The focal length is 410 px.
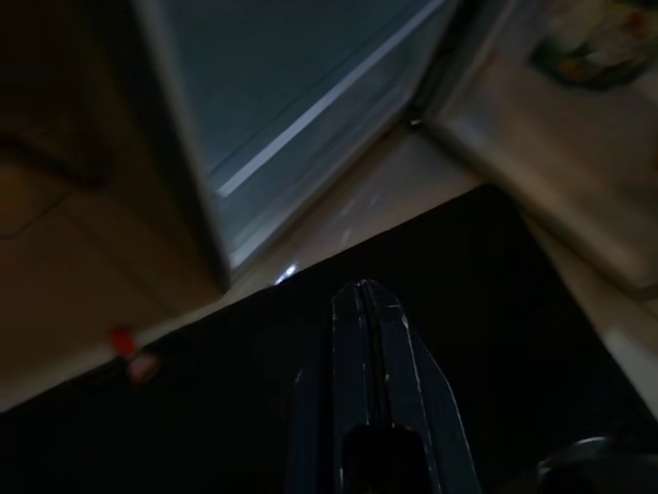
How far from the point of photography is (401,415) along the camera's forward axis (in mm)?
66

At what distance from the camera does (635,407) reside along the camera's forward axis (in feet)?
2.323

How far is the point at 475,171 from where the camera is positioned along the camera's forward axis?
31.74 inches

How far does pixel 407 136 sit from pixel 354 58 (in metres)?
0.332

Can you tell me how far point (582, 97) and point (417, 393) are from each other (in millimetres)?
529

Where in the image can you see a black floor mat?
[257,391]

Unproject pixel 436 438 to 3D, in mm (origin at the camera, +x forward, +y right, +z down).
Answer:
(64, 17, 30)

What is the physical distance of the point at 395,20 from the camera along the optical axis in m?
0.531

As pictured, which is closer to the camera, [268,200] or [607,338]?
[268,200]

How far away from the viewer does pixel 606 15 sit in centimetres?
39.8

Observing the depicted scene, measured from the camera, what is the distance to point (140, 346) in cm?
61.6

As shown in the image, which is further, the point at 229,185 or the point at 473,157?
the point at 473,157

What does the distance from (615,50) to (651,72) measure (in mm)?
56

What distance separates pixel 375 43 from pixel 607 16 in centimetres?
24.4

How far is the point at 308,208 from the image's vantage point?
68.0 cm

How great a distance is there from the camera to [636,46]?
0.416m

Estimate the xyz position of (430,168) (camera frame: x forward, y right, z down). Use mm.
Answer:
(801, 201, -154)

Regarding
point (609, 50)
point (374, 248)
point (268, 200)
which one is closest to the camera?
point (609, 50)
